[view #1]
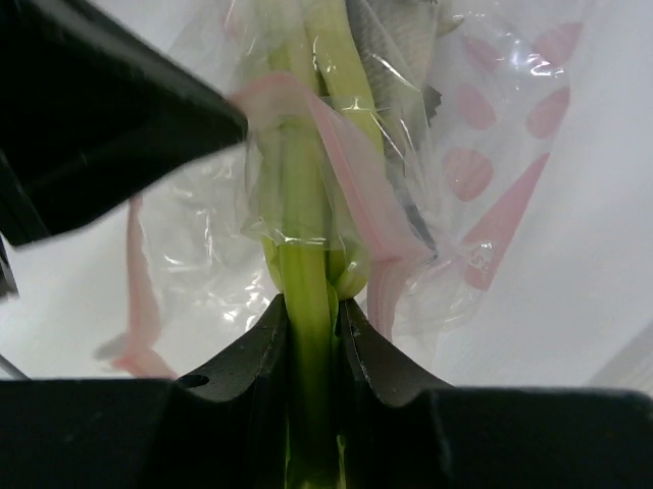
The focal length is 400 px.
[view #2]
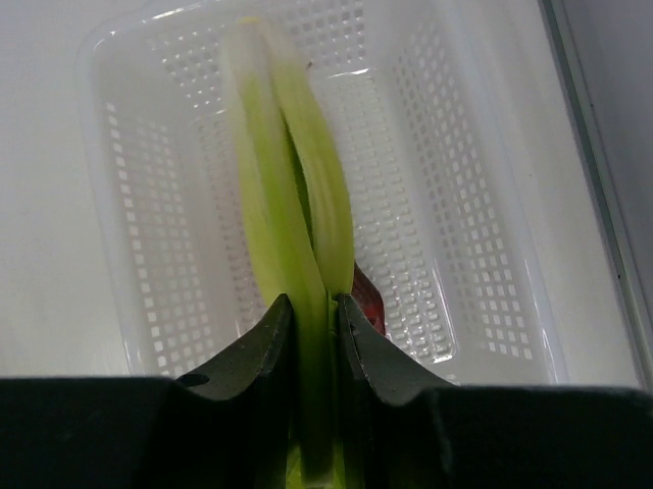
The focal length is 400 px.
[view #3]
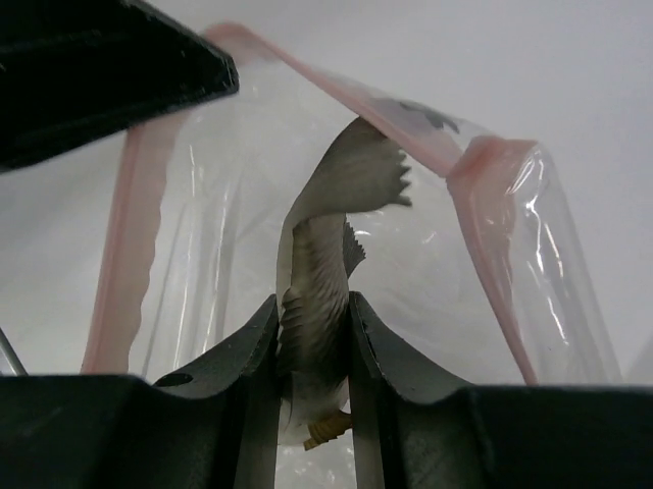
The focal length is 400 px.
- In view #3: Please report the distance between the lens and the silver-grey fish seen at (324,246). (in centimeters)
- About 10.7 cm
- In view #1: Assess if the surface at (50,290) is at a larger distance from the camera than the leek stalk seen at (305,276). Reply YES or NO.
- YES
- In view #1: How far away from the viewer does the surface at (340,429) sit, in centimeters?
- About 10.7 cm
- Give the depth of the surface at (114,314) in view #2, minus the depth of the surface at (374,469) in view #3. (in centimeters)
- 29.7 cm
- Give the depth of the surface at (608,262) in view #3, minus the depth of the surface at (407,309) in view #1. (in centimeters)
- 7.6 cm
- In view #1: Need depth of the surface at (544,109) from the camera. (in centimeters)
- About 24.8 cm
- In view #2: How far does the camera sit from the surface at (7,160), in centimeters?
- About 39.3 cm
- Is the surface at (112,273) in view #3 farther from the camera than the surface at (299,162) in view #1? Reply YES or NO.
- YES
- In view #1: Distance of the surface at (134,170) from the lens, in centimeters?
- About 13.0 cm
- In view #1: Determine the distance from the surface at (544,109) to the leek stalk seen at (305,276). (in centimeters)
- About 21.4 cm
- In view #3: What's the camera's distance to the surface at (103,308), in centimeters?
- About 34.7 cm
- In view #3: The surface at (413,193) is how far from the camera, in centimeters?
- About 36.8 cm
